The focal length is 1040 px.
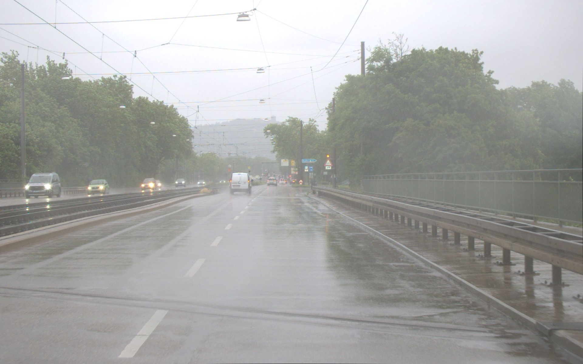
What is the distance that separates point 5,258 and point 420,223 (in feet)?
37.1

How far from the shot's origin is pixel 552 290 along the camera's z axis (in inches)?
483

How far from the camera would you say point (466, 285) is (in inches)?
531

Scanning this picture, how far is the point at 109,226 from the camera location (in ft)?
91.0

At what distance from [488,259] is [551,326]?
6527 mm

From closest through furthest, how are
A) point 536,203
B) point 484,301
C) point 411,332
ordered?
point 411,332 < point 484,301 < point 536,203

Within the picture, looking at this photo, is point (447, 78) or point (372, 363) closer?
point (372, 363)

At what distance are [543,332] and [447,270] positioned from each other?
547 cm

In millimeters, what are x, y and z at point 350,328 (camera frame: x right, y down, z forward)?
(589, 1439, 9988)

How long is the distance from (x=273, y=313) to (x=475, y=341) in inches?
96.1

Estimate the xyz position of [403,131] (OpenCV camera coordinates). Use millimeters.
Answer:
(8162, -3356, 74685)

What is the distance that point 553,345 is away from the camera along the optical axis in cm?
920

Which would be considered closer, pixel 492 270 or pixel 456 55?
pixel 492 270

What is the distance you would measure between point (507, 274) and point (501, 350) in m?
5.41

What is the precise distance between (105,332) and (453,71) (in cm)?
6732

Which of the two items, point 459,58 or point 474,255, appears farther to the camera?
point 459,58

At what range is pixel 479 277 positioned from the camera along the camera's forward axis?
14051 mm

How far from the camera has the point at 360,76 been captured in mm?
78974

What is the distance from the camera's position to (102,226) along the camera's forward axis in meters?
26.5

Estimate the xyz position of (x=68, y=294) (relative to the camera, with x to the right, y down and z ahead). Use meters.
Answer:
(-2.74, 1.43, 12.90)

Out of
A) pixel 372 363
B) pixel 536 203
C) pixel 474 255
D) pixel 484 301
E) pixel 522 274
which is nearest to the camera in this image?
pixel 372 363

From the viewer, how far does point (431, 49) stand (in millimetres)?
76407

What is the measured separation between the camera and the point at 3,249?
17452 mm
